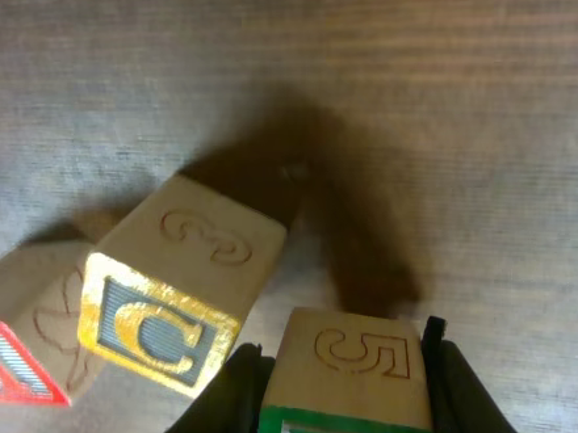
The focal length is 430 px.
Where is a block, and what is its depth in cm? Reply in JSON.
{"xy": [0, 327], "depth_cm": 9.3}
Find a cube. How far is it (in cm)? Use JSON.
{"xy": [181, 264], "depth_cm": 8.1}
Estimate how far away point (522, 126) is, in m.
0.077
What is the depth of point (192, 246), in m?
0.085
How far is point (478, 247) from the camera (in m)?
0.092
